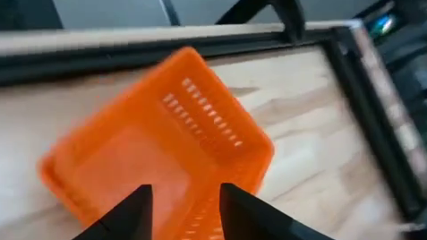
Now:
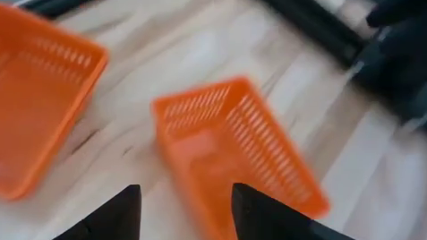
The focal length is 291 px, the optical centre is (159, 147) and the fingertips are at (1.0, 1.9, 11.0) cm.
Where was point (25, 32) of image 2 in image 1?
[196, 87]
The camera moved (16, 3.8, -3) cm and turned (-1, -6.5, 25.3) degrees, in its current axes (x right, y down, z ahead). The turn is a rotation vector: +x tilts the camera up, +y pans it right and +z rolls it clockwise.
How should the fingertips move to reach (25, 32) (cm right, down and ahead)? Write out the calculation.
In image 1: (196, 87)
Lens distortion: small
Corrected for the turn = (196, 87) rotated by (1, 6.5, -25.3) degrees = (198, 63)
Parallax in x = 198 - 25 = 173 px
Pixels from centre = 198 - 159 = 39 px
Depth = (focal length * move right - pixels from centre * move ahead) / parallax = (291 * 16 - 39 * (-3)) / 173 = (4656 - (-117)) / 173 = 4773 / 173 = 27.6 cm
Right of the camera = (x - centre x) * depth / focal length = (25 - 159) * 27.6 / 291 = -12.7 cm
Down from the camera = (y - centre y) * depth / focal length = (32 - 147) * 27.6 / 291 = -10.9 cm
From the fingertips = (right, down, depth) - fingertips = (-12.7, -10.9, 27.6) - (1.0, 1.9, 11.0) = (-13.7, -12.8, 16.6) cm
Between the fingers? no
